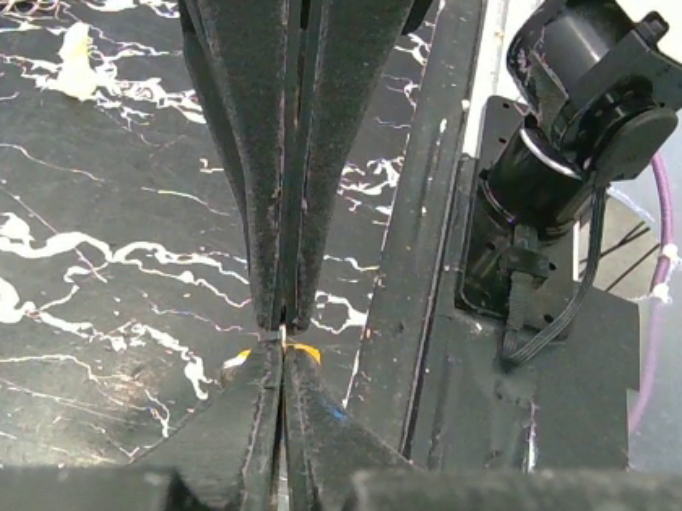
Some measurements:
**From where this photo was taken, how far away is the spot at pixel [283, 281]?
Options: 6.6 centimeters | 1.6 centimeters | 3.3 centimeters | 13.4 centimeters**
13.4 centimeters

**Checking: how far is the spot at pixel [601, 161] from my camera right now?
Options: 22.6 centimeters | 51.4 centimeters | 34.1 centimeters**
34.1 centimeters

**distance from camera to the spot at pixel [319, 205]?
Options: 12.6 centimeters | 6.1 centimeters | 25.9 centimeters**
12.6 centimeters

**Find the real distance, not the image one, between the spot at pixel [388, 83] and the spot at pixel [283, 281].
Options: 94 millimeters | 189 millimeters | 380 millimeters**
380 millimeters

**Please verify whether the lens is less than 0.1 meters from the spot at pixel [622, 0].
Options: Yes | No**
No

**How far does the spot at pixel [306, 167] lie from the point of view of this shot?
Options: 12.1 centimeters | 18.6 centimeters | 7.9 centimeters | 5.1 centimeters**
12.1 centimeters

